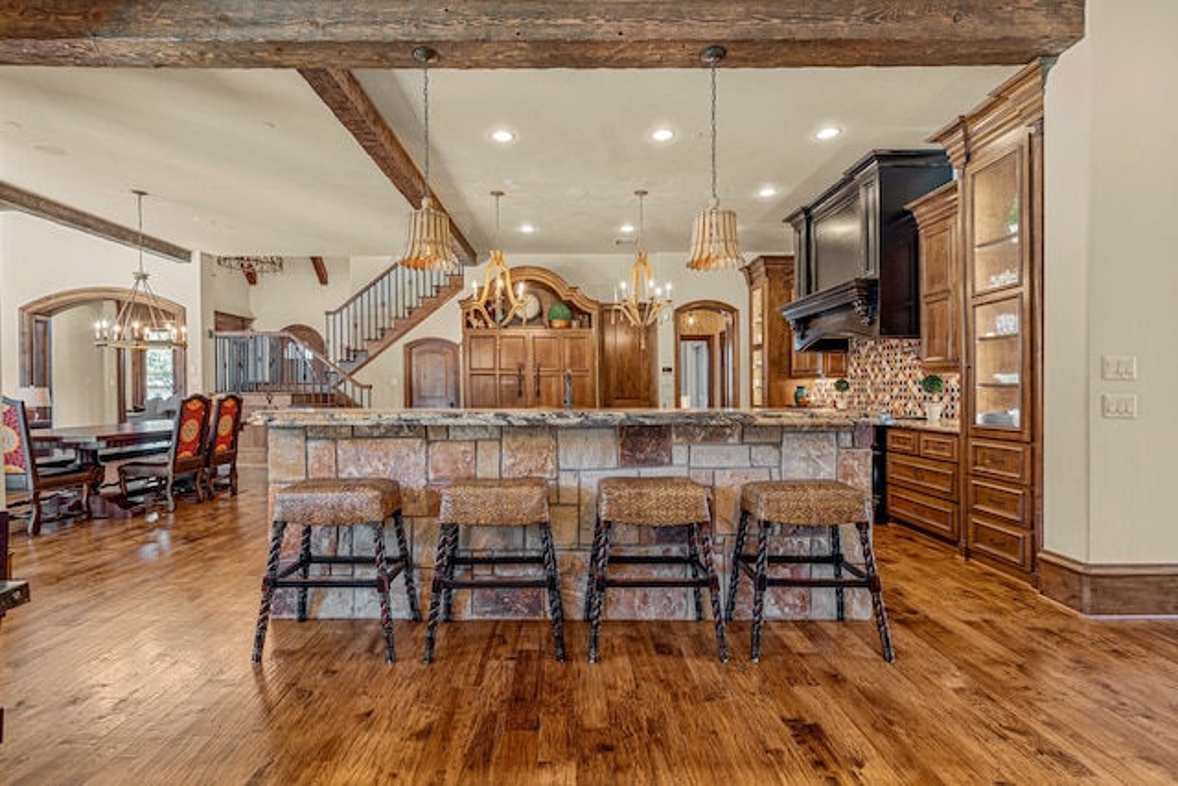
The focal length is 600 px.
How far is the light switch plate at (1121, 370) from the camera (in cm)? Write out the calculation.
Edge pixels: (1100, 368), (1137, 368)
Actual size: about 17.5 cm
Size in pixels = 1137 - 1100 = 37 px
Depth = focal length * actual size / size in pixels = 600 * 17.5 / 37 = 283.8 cm
